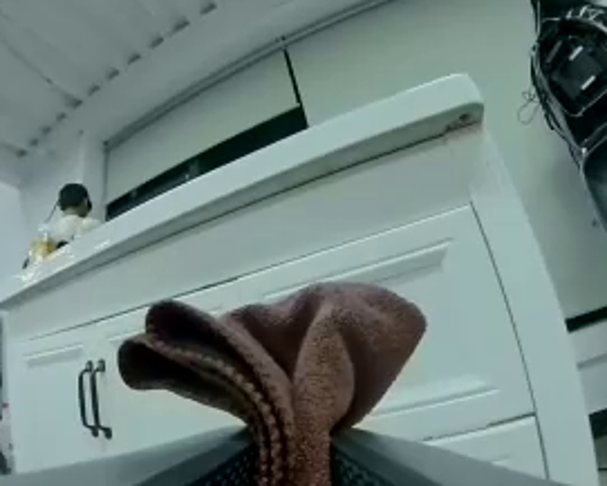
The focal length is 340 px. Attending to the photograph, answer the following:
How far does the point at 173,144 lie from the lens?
92.31 inches

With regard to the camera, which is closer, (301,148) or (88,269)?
(301,148)

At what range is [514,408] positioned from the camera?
0.277 m

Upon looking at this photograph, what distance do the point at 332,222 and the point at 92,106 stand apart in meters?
3.012

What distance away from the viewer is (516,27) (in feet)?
4.977

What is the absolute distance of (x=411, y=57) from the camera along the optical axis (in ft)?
5.696

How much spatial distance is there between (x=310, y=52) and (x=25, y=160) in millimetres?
3061

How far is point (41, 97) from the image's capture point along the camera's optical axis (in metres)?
2.398

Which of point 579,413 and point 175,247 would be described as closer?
point 579,413

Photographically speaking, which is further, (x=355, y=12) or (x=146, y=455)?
(x=355, y=12)

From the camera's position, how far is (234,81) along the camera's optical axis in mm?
2258

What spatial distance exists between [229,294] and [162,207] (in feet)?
0.535

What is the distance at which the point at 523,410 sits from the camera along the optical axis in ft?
0.895

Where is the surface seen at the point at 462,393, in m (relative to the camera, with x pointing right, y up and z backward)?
(0.160, -0.150, -0.301)

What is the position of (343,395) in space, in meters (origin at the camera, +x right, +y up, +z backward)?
(0.012, -0.046, -0.095)

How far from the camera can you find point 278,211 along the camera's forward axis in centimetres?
43.3

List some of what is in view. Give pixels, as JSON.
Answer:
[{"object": "cloth", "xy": [276, 370]}]

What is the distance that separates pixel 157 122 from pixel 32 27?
1.194 metres
